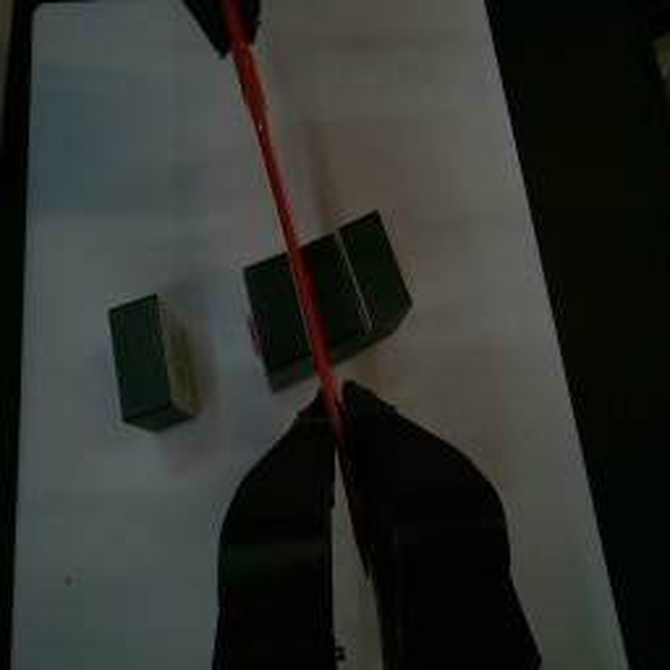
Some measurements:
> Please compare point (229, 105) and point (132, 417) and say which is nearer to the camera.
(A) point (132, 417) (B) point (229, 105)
(A) point (132, 417)
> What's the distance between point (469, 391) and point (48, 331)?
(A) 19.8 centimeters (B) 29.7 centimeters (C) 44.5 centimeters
(A) 19.8 centimeters
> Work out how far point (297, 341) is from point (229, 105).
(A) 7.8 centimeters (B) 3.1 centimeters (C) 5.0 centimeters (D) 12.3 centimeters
(D) 12.3 centimeters
